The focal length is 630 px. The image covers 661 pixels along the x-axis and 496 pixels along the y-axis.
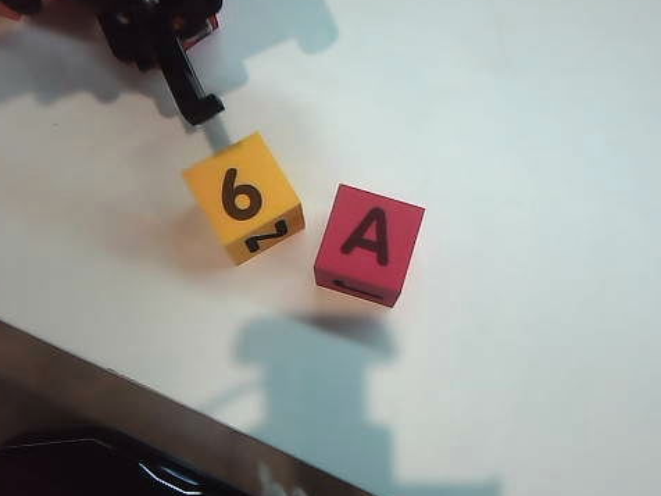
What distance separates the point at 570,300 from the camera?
390mm

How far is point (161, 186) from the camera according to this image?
0.410 m

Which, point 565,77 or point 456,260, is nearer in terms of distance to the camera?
point 456,260

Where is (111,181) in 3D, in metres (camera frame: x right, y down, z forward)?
(-0.140, -0.043, 0.411)

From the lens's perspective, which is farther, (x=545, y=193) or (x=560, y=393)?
(x=545, y=193)

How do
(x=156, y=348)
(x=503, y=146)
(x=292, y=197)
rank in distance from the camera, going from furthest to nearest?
(x=503, y=146)
(x=156, y=348)
(x=292, y=197)

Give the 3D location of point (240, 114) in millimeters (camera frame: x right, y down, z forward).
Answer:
(-59, -88, 422)

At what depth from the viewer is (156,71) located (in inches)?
16.92

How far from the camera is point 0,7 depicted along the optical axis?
430 mm

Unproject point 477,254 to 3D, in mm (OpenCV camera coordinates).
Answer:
(93, 4, 398)

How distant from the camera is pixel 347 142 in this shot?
16.42 inches

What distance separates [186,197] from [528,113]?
0.760ft

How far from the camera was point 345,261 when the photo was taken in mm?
344

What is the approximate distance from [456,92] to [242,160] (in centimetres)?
15.9

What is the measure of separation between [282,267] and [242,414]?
0.092 m

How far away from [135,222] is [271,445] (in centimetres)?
16.2

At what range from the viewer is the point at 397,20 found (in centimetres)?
43.9

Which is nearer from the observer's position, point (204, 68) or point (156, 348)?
point (156, 348)

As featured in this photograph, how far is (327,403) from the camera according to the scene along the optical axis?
1.231 ft

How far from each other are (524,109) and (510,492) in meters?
0.244

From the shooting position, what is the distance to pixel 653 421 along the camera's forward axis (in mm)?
372

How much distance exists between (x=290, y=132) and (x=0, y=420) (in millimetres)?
949

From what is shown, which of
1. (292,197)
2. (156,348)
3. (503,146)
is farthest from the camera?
(503,146)
